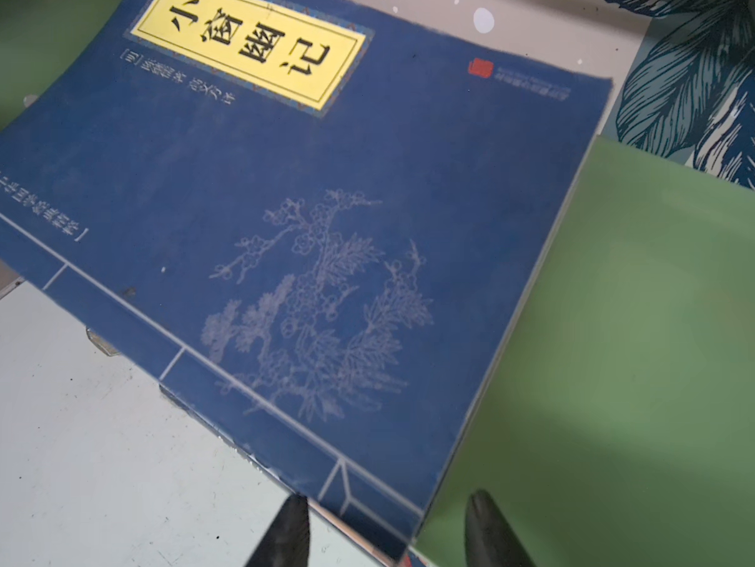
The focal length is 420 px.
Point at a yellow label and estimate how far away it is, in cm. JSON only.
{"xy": [280, 49], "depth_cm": 14.6}
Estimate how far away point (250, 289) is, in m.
0.113
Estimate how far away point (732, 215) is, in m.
0.184
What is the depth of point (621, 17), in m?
0.372
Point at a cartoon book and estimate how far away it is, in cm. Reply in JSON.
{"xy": [280, 187], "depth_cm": 12.6}
